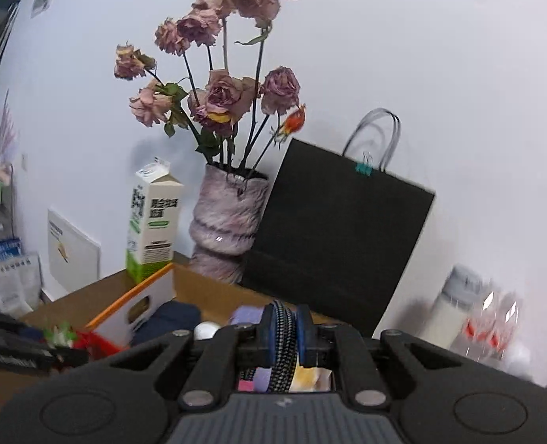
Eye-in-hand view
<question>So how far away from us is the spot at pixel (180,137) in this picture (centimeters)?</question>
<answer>67.4 cm</answer>
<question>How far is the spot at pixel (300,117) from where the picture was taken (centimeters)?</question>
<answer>35.2 cm</answer>
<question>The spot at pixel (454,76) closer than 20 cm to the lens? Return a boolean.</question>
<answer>False</answer>
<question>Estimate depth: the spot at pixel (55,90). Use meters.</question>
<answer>0.867 m</answer>
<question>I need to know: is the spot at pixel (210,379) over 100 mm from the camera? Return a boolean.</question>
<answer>False</answer>
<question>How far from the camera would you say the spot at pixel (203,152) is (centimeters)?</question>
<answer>49.6 cm</answer>
